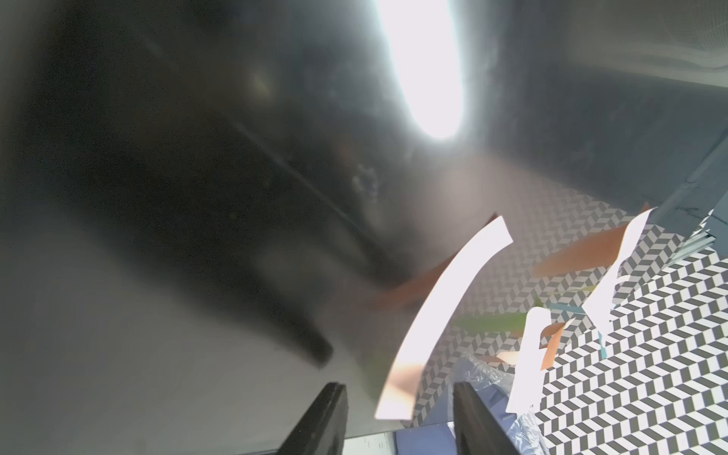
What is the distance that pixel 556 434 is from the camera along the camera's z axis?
64.5cm

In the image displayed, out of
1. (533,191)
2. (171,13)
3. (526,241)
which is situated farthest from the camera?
(526,241)

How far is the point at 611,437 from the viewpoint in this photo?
23.37 inches

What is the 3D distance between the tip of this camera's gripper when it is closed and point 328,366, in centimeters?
2.6

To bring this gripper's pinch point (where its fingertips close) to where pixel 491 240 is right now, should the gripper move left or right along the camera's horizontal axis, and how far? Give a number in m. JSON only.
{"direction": "right", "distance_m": 0.044}

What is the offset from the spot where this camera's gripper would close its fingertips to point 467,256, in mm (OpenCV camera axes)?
(33, -45, 4)

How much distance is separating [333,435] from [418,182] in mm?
85

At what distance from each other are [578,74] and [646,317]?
888 mm

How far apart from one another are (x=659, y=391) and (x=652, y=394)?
0.02 meters

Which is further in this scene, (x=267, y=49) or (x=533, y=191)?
(x=533, y=191)

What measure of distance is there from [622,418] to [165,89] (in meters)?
0.92

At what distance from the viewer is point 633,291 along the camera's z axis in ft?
2.28

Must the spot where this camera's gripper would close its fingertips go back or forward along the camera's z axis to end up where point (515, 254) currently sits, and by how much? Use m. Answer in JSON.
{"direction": "forward", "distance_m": 0.025}

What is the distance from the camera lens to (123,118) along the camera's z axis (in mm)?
37

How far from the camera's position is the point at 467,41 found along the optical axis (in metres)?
0.05

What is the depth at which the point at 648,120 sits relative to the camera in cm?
10.3

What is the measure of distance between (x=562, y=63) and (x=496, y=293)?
0.332 ft

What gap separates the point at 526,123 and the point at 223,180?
7.8 cm

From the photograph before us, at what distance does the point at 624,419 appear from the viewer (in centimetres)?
59.6

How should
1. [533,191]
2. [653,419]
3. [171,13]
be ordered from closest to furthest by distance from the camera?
[171,13] → [533,191] → [653,419]

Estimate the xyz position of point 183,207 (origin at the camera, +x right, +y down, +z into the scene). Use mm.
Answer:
(-36, -6, 47)

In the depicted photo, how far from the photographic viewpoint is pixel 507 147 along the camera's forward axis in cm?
7.6

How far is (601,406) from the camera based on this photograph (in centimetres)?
62.6

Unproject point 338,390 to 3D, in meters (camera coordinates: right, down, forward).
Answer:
(-0.016, 0.052, 0.094)

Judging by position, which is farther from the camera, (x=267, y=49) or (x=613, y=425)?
(x=613, y=425)

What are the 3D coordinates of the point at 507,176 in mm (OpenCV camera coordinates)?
(41, -20, 83)

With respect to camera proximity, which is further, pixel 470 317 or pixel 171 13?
pixel 470 317
